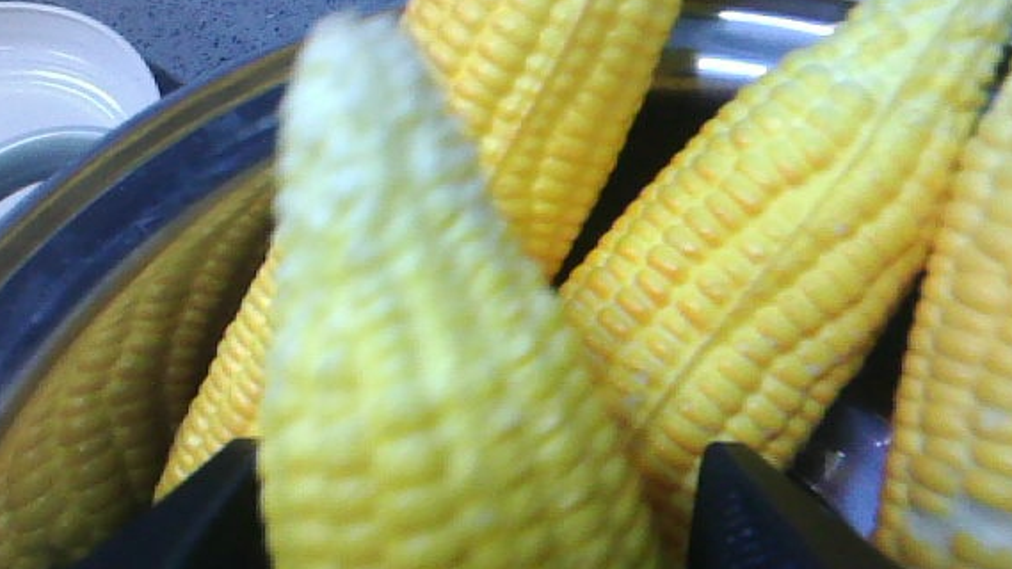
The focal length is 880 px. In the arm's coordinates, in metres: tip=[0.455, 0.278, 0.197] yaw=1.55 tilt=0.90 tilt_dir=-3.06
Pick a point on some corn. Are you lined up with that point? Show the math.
Corn: pixel (735, 296)
Where the gripper would land, going straight down: (493, 507)
Offset right in the image ≈ 0.033 m
Offset up in the image ≈ 0.025 m
Image right, in the arm's axes = (cos(yaw), sin(yaw)) = (cos(1.55), sin(1.55)) = (0.021, 1.000)
Image up, in the arm's axes = (-sin(yaw), cos(yaw)) = (-1.000, 0.021)
Move = offset right · image right + offset up · image up = 0.033 · (0.021, 1.000) + 0.025 · (-1.000, 0.021) = (-0.024, 0.034) m
Target = tip + move = (0.455, 0.278) + (-0.024, 0.034) = (0.431, 0.312) m
Length of the move = √((-0.024)² + 0.034²) = 0.042 m
Lined up (within 0.02 m)? 0.042 ≥ 0.02, so no
